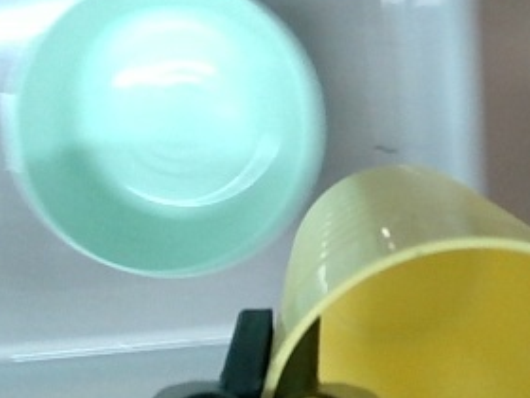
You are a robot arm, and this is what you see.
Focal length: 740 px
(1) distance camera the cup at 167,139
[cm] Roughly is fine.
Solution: Roughly 33 cm from the viewpoint.
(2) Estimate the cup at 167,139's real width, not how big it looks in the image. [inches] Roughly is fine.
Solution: Looks like 5 in.
